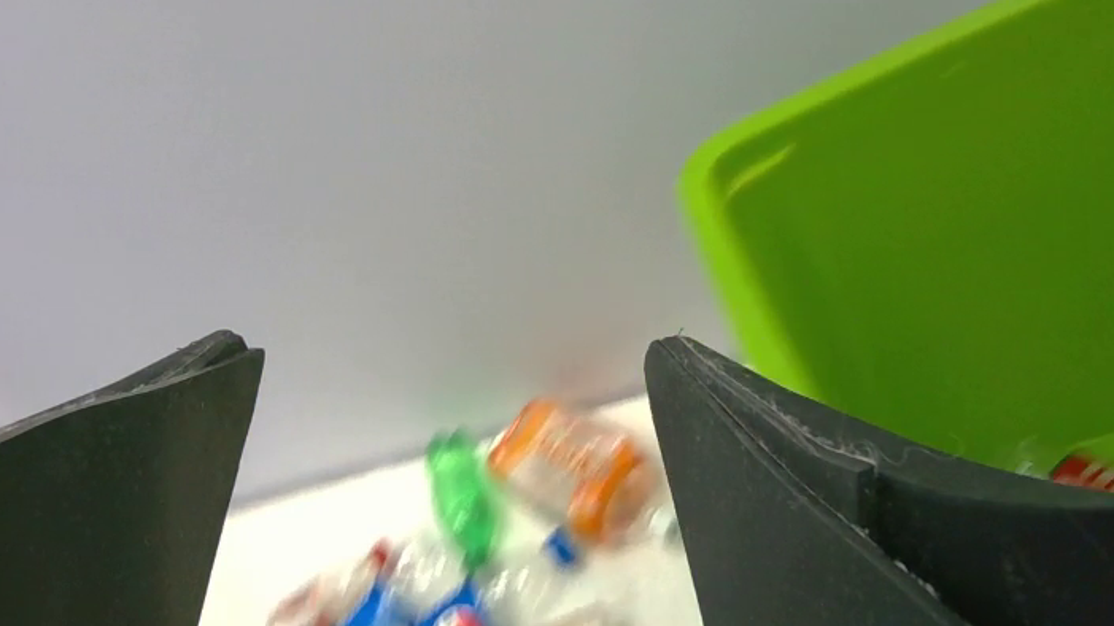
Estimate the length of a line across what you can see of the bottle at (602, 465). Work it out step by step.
Physical size: about 10.6 cm
Opposite edges: (561, 522), (627, 432)
Apparent size = sqrt((627 - 561)^2 + (522 - 432)^2) = 112 px
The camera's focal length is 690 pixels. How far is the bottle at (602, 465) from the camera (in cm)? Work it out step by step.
Distance = focal length * physical size / apparent size = 690 * 10.6 / 112 = 65.3 cm
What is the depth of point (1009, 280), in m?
0.441
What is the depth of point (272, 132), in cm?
57.5
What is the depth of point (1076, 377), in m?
0.481
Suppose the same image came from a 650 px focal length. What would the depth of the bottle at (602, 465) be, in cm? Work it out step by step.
Distance = focal length * physical size / apparent size = 650 * 10.6 / 112 = 61.5 cm
